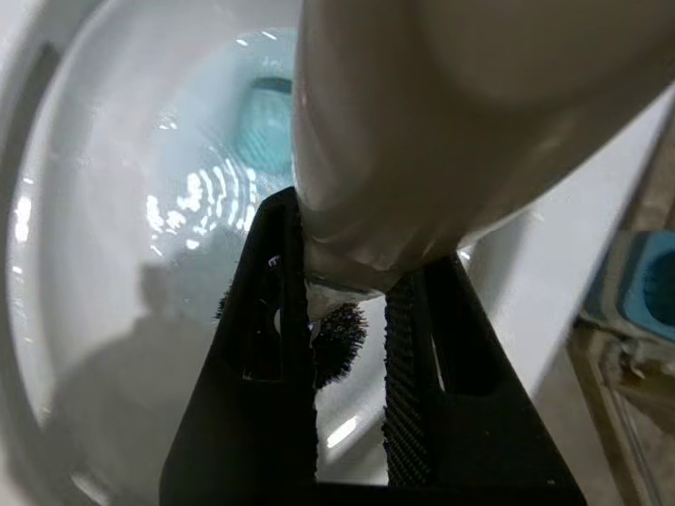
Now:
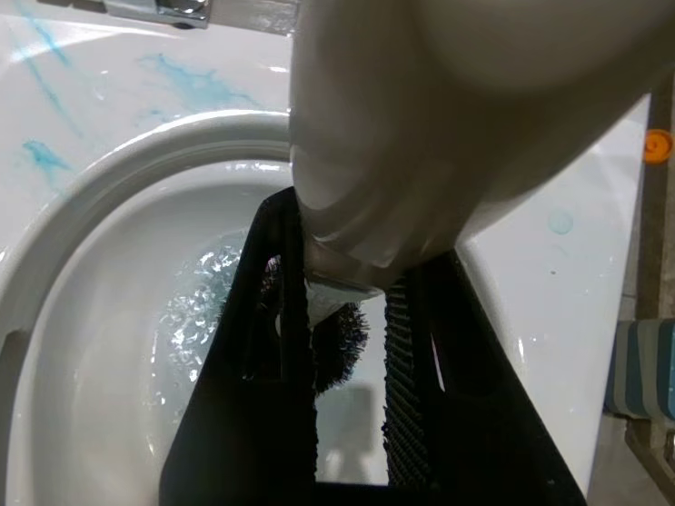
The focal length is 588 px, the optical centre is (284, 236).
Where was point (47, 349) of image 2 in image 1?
[80, 74]
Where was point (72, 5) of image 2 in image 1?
out of view
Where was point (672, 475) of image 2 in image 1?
[600, 380]
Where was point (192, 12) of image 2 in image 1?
out of view
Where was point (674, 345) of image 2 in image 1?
[644, 254]
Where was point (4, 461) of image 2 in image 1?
[24, 166]
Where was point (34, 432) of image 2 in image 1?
[54, 153]
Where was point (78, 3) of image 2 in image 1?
out of view
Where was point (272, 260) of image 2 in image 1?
on the gripper
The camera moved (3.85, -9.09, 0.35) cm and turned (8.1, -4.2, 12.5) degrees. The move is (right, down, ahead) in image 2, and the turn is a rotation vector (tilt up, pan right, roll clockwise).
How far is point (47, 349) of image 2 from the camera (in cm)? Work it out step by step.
Same point in image 1: (80, 74)
Lens distortion: small
With the camera's turn undone = (80, 74) rotated by (-8.1, 4.2, -12.5) degrees = (111, 203)
Parallax in y = 203 - 349 = -146 px
Pixels from centre = 203 - 236 = -33 px
Depth = (focal length * move down - pixels from centre * move ahead) / parallax = (588 * (-9.09) - (-33) * 0.35) / (-146) = (-5344.92 - (-11.55)) / (-146) = -5333.37 / (-146) = 36.5 cm
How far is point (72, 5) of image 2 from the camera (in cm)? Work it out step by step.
Same point in image 1: out of view, so can't triangulate
Depth ≈ 32.4 cm
